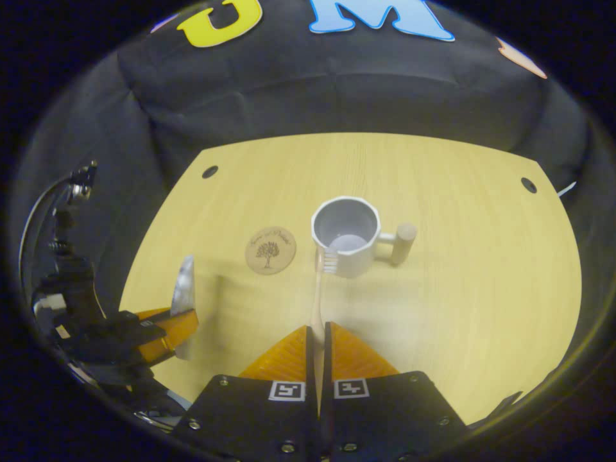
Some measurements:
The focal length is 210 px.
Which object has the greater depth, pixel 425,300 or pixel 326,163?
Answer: pixel 326,163
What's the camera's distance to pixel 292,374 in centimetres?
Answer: roughly 7.5 cm
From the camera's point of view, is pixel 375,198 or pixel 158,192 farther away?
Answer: pixel 158,192
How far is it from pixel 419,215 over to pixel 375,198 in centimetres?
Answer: roughly 9.1 cm
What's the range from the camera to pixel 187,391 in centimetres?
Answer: roughly 22.3 cm
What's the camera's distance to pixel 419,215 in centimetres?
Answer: roughly 33.7 cm
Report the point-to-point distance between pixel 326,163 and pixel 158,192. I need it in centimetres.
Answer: roughly 76.1 cm
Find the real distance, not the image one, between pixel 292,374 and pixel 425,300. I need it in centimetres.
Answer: roughly 25.3 cm
